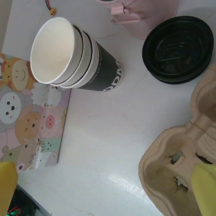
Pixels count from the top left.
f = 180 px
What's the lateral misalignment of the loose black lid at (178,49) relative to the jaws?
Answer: Approximately 106 mm right.
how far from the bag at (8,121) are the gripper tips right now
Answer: 248 mm.
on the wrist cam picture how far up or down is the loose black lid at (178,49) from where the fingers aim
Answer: Estimate: 34 mm up.
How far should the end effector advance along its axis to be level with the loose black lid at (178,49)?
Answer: 194 mm along the approach axis.
